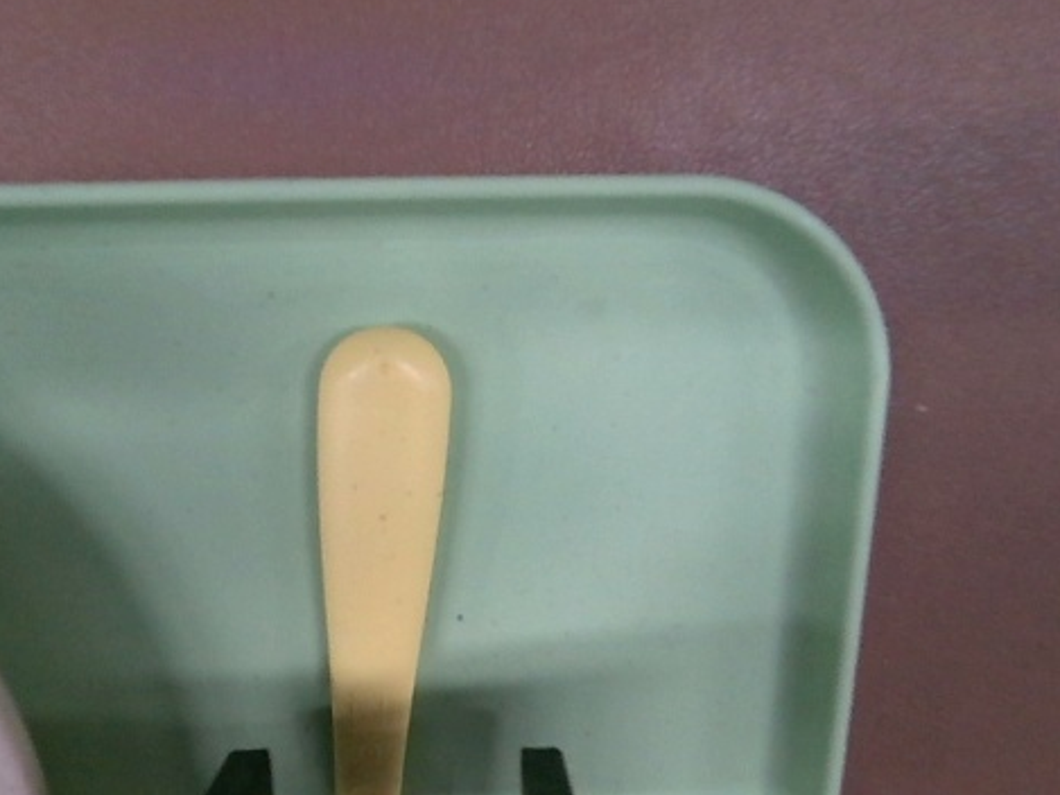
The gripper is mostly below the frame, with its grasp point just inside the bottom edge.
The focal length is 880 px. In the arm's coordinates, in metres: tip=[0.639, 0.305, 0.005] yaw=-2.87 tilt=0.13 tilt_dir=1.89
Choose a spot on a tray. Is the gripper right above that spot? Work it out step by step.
Tray: pixel (674, 380)
Where the gripper would land: (395, 791)
Offset right in the image: about 0.050 m
Offset up in the image: about 0.076 m
Image right, in the arm's axes = (cos(yaw), sin(yaw)) = (cos(-2.87), sin(-2.87)) = (-0.963, -0.268)
Image up, in the arm's axes = (-sin(yaw), cos(yaw)) = (0.268, -0.963)
Move = offset right * image right + offset up * image up = 0.050 * (-0.963, -0.268) + 0.076 * (0.268, -0.963) = (-0.028, -0.087) m
New position = tip + move = (0.639, 0.305) + (-0.028, -0.087) = (0.611, 0.218) m
Distance to move = sqrt((-0.028)^2 + (-0.087)^2) = 0.091 m
Lined up (within 0.02 m)? 0.091 >= 0.02, so no
